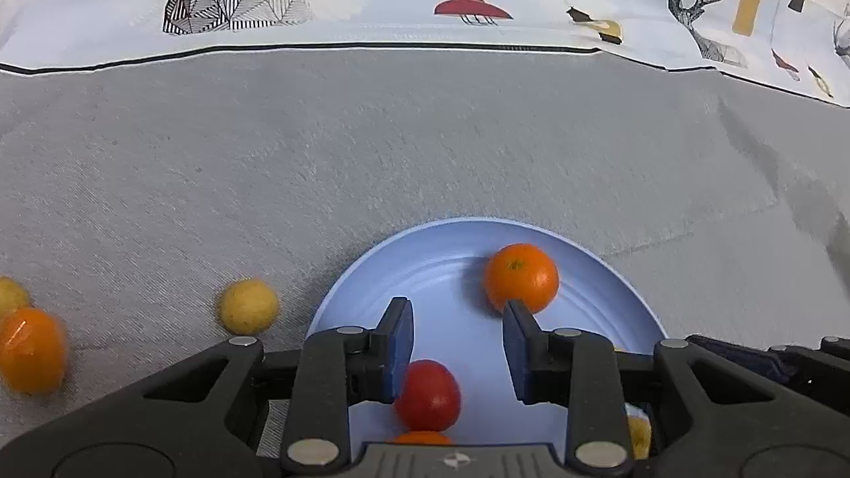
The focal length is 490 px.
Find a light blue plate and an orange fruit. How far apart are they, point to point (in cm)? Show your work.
Light blue plate: pixel (431, 263), depth ~ 26.0 cm
Orange fruit: pixel (519, 272), depth ~ 25.4 cm
Gap across the image ~ 4.6 cm
Depth gap = 26.0 - 25.4 = 0.6 cm
Total distance = sqrt(gap across the image**2 + depth gap**2) = sqrt(4.6**2 + 0.6**2) = 4.6 cm
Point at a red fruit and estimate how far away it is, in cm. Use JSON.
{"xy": [431, 400], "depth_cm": 19.9}
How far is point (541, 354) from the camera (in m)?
0.109
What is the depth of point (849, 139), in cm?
65.3
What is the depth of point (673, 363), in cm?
8.6
